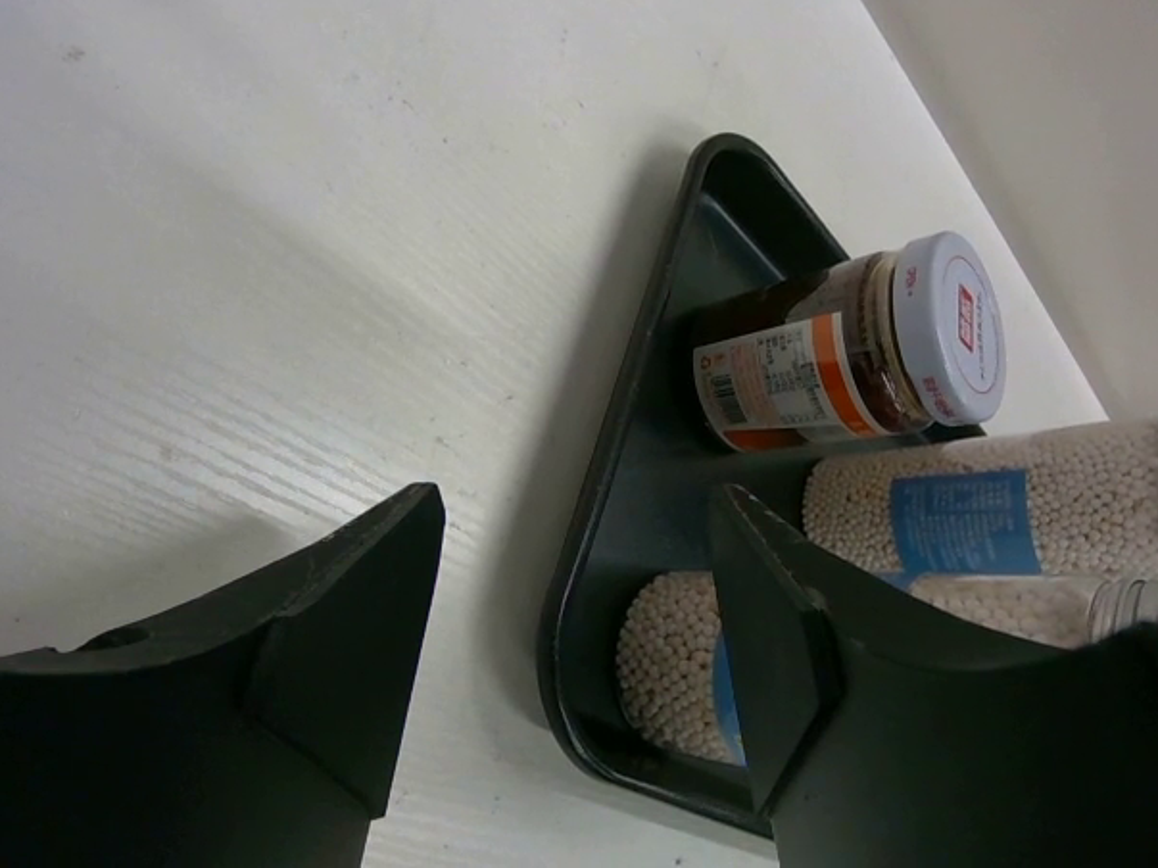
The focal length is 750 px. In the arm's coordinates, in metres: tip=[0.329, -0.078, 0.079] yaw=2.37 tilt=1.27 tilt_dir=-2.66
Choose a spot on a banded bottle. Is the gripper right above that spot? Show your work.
Banded bottle: at (678, 667)
Going straight down, the gripper lands at: (400, 527)
Gap right in the image ≈ 0.077 m
Gap up in the image ≈ -0.037 m
Image right, in the arm's axes = (cos(yaw), sin(yaw)) = (cos(2.37), sin(2.37)) = (-0.717, 0.697)
Image up, in the arm's axes = (-sin(yaw), cos(yaw)) = (-0.697, -0.717)
Move = gap right × image right + gap up × image up = 0.077 × (-0.717, 0.697) + (-0.037) × (-0.697, -0.717) = (-0.029, 0.080) m
Goal = tip + move = (0.329, -0.078) + (-0.029, 0.080) = (0.300, 0.002) m
Length of the move = √((-0.029)² + 0.080²) = 0.085 m
Lined up (within 0.02 m)? 0.085 ≥ 0.02, so no
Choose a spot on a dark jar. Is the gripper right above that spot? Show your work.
Dark jar: at (842, 350)
Going straight down, the gripper lands at: (400, 527)
Gap right in the image ≈ 0.108 m
Gap up in the image ≈ 0.058 m
Image right, in the arm's axes = (cos(yaw), sin(yaw)) = (cos(2.37), sin(2.37)) = (-0.717, 0.697)
Image up, in the arm's axes = (-sin(yaw), cos(yaw)) = (-0.697, -0.717)
Move = gap right × image right + gap up × image up = 0.108 × (-0.717, 0.697) + 0.058 × (-0.697, -0.717) = (-0.118, 0.034) m
Goal = tip + move = (0.329, -0.078) + (-0.118, 0.034) = (0.211, -0.044) m
Length of the move = √((-0.118)² + 0.034²) = 0.123 m
Lined up (within 0.02 m)? 0.123 ≥ 0.02, so no
